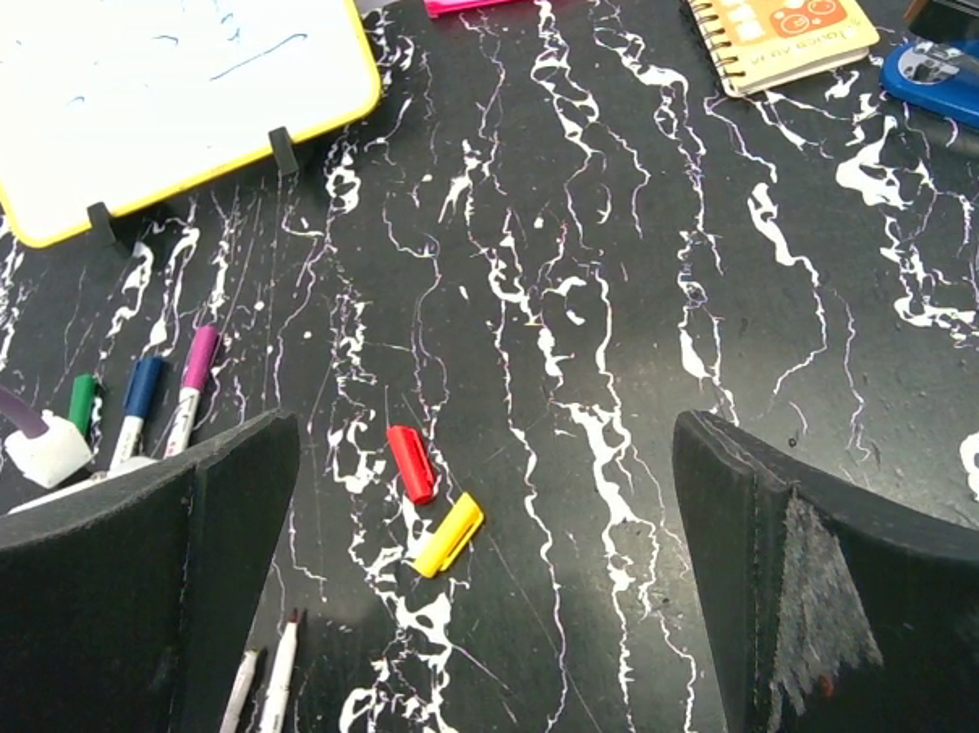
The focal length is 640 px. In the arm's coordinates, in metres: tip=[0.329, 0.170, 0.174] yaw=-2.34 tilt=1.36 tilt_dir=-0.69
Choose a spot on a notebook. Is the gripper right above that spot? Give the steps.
Notebook: at (779, 20)
Going straight down, the gripper lands at: (614, 538)
Error right in the picture: about 0.123 m
Error up in the picture: about 0.280 m
Picture right, in the arm's axes = (cos(yaw), sin(yaw)) = (cos(-2.34), sin(-2.34)) = (-0.696, -0.718)
Picture up, in the arm's axes = (-sin(yaw), cos(yaw)) = (0.718, -0.696)
Move = error right * picture right + error up * picture up = 0.123 * (-0.696, -0.718) + 0.280 * (0.718, -0.696) = (0.115, -0.283) m
New position = tip + move = (0.329, 0.170) + (0.115, -0.283) = (0.444, -0.113) m
Length of the move = sqrt(0.115^2 + (-0.283)^2) = 0.305 m
Lined up (within 0.02 m)? 0.305 >= 0.02, so no
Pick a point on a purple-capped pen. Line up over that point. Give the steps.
Purple-capped pen: at (206, 340)
Going straight down, the gripper lands at: (614, 538)
Error right in the picture: about -0.245 m
Error up in the picture: about 0.136 m
Picture right, in the arm's axes = (cos(yaw), sin(yaw)) = (cos(-2.34), sin(-2.34)) = (-0.696, -0.718)
Picture up, in the arm's axes = (-sin(yaw), cos(yaw)) = (0.718, -0.696)
Move = error right * picture right + error up * picture up = -0.245 * (-0.696, -0.718) + 0.136 * (0.718, -0.696) = (0.268, 0.081) m
New position = tip + move = (0.329, 0.170) + (0.268, 0.081) = (0.597, 0.251) m
Length of the move = sqrt(0.268^2 + 0.081^2) = 0.280 m
Lined up already (within 0.02 m)? 0.280 >= 0.02, so no
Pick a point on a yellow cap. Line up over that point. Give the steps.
Yellow cap: at (465, 515)
Going straight down, the gripper lands at: (614, 538)
Error right in the picture: about -0.068 m
Error up in the picture: about 0.014 m
Picture right, in the arm's axes = (cos(yaw), sin(yaw)) = (cos(-2.34), sin(-2.34)) = (-0.696, -0.718)
Picture up, in the arm's axes = (-sin(yaw), cos(yaw)) = (0.718, -0.696)
Move = error right * picture right + error up * picture up = -0.068 * (-0.696, -0.718) + 0.014 * (0.718, -0.696) = (0.057, 0.039) m
New position = tip + move = (0.329, 0.170) + (0.057, 0.039) = (0.386, 0.209) m
Length of the move = sqrt(0.057^2 + 0.039^2) = 0.069 m
Lined up already (within 0.02 m)? 0.069 >= 0.02, so no
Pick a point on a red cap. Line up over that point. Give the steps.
Red cap: at (405, 440)
Going straight down, the gripper lands at: (614, 538)
Error right in the picture: about -0.101 m
Error up in the picture: about 0.054 m
Picture right, in the arm's axes = (cos(yaw), sin(yaw)) = (cos(-2.34), sin(-2.34)) = (-0.696, -0.718)
Picture up, in the arm's axes = (-sin(yaw), cos(yaw)) = (0.718, -0.696)
Move = error right * picture right + error up * picture up = -0.101 * (-0.696, -0.718) + 0.054 * (0.718, -0.696) = (0.109, 0.035) m
New position = tip + move = (0.329, 0.170) + (0.109, 0.035) = (0.438, 0.205) m
Length of the move = sqrt(0.109^2 + 0.035^2) = 0.114 m
Lined up already (within 0.02 m)? 0.114 >= 0.02, so no
